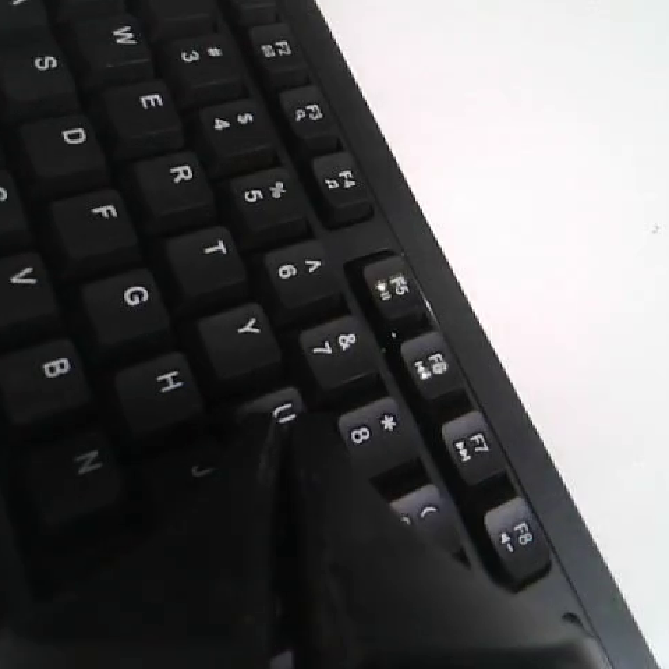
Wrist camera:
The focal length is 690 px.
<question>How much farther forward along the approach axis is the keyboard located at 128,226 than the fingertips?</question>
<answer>roughly 1.6 inches</answer>
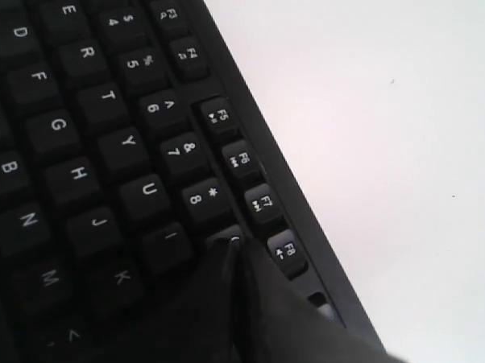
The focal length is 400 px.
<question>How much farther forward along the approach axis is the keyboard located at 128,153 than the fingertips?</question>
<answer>roughly 1.4 inches</answer>
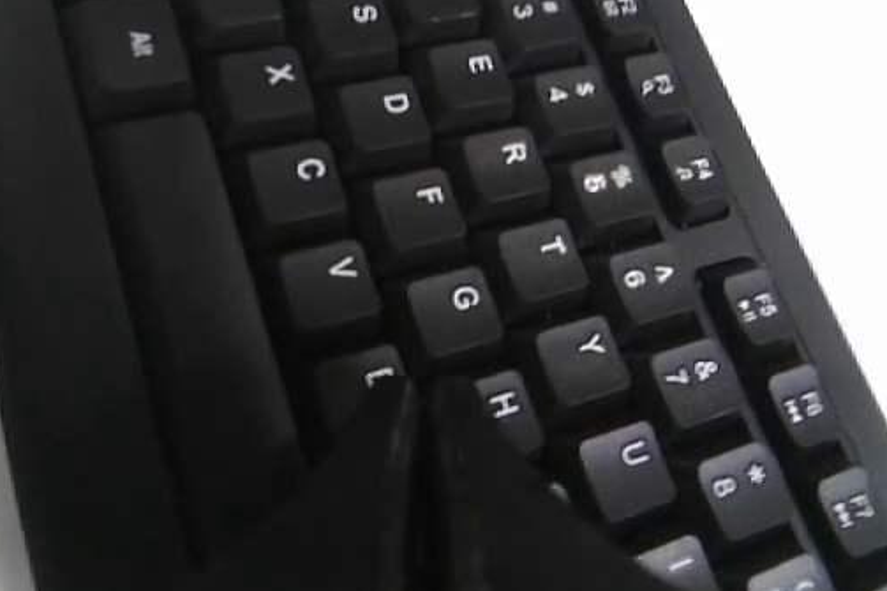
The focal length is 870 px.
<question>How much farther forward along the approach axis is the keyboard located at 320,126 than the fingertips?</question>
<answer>roughly 2.1 inches</answer>
